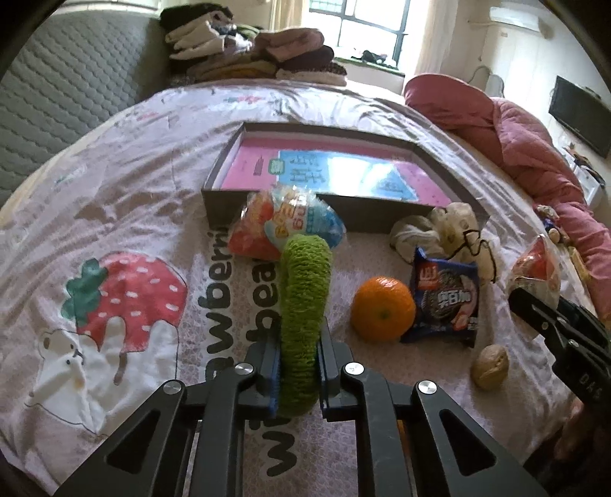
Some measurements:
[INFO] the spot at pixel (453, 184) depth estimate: 27.2 centimeters.
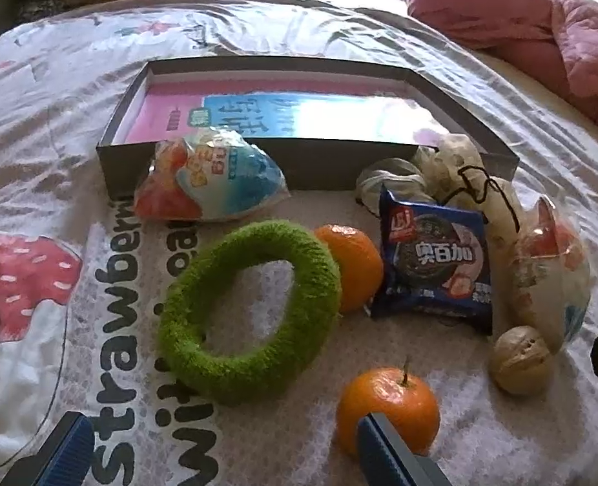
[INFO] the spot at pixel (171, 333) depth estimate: 15.0 centimeters.
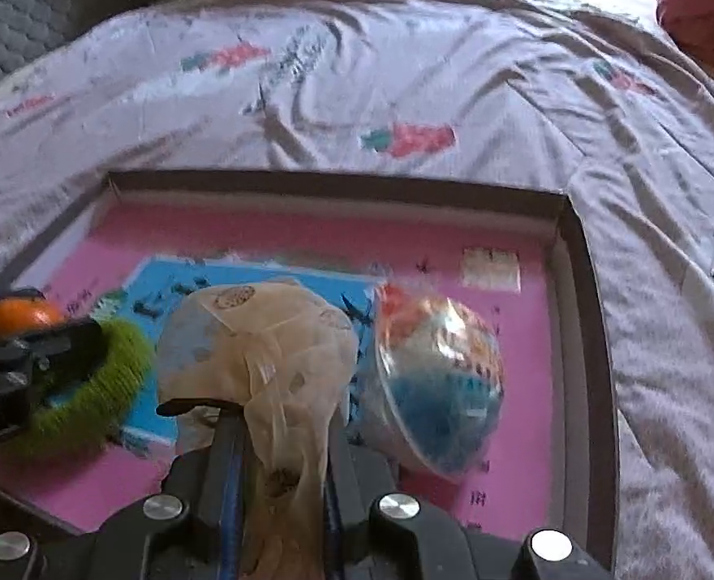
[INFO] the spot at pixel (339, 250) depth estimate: 27.6 centimeters.
